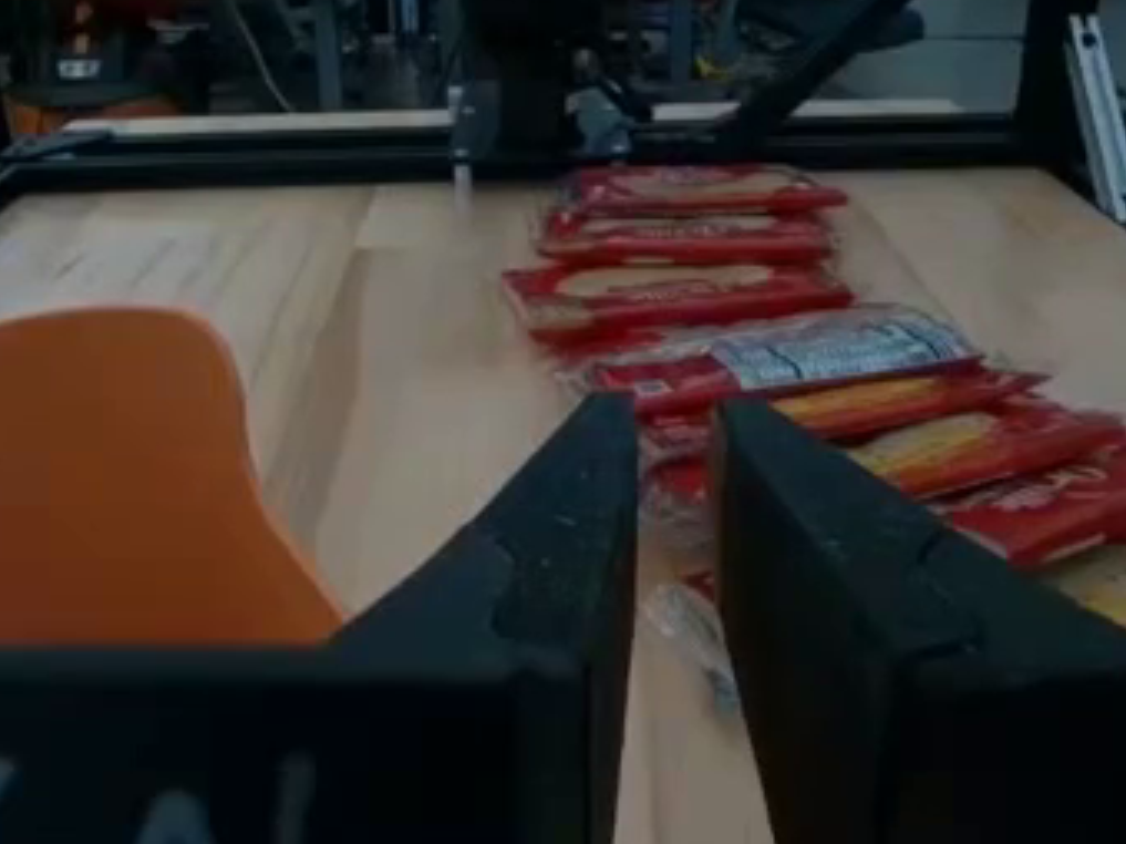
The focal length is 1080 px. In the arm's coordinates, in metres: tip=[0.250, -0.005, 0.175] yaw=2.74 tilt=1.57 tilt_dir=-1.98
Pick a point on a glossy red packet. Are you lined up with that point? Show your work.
Glossy red packet: pixel (1041, 516)
Spot straight below the gripper: below the picture
Error right in the picture ≈ 0.135 m
Error up in the picture ≈ 0.205 m
Picture right, in the arm's axes = (cos(yaw), sin(yaw)) = (cos(2.74), sin(2.74)) = (-0.920, 0.391)
Picture up, in the arm's axes = (-sin(yaw), cos(yaw)) = (-0.391, -0.920)
Move = error right × picture right + error up × picture up = 0.135 × (-0.920, 0.391) + 0.205 × (-0.391, -0.920) = (-0.204, -0.136) m
New position = tip + move = (0.250, -0.005) + (-0.204, -0.136) = (0.046, -0.141) m
Length of the move = √((-0.204)² + (-0.136)²) = 0.245 m
Lined up (within 0.02 m)? 0.245 ≥ 0.02, so no
